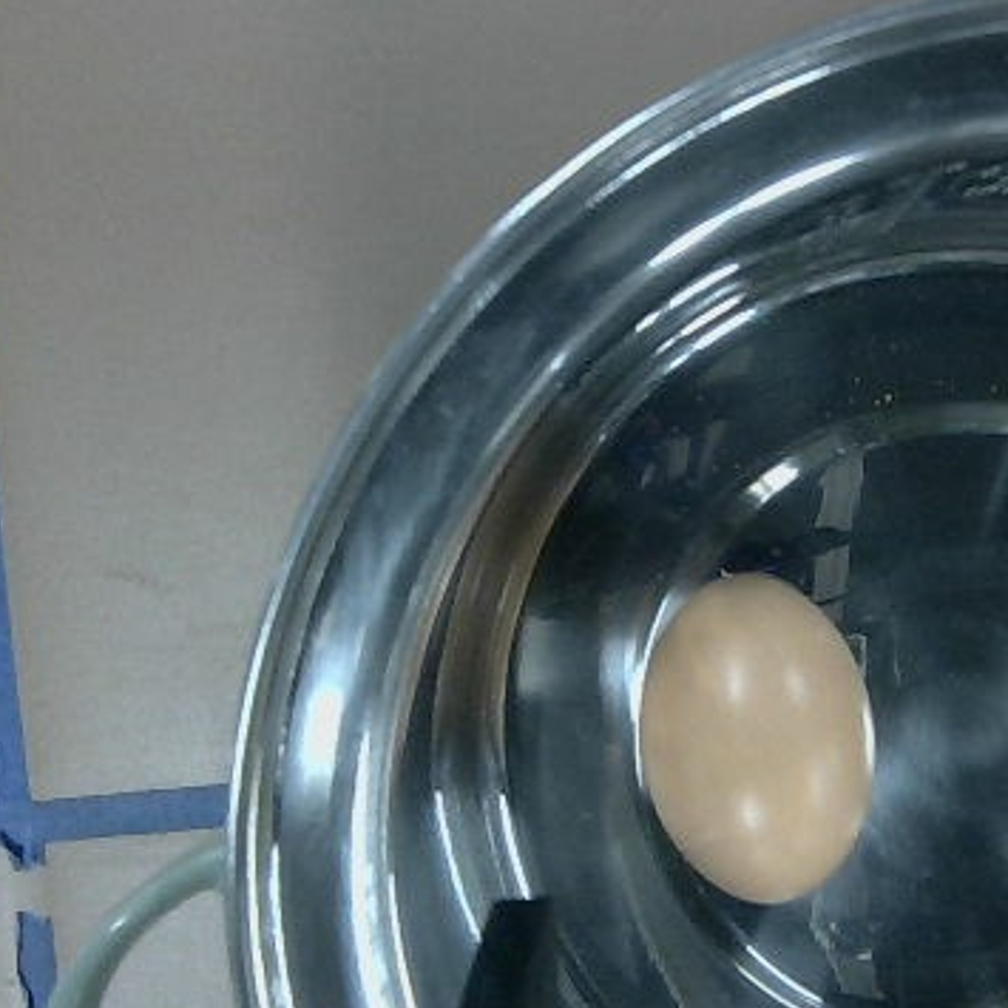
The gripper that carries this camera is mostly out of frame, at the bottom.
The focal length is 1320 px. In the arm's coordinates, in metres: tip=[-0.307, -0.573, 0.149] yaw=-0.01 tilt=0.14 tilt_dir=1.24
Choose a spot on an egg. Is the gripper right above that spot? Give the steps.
Egg: at (756, 719)
Spot straight below the gripper: (748, 814)
Offset right in the picture: about 0.002 m
Offset up in the picture: about 0.017 m
Picture right, in the arm's axes = (cos(yaw), sin(yaw)) = (cos(-0.01), sin(-0.01)) = (1.000, -0.010)
Picture up, in the arm's axes = (-sin(yaw), cos(yaw)) = (0.010, 1.000)
Move = offset right * picture right + offset up * picture up = 0.002 * (1.000, -0.010) + 0.017 * (0.010, 1.000) = (0.002, 0.017) m
New position = tip + move = (-0.307, -0.573) + (0.002, 0.017) = (-0.305, -0.556) m
Length of the move = sqrt(0.002^2 + 0.017^2) = 0.017 m
Lined up (within 0.02 m)? 0.017 < 0.02, so yes
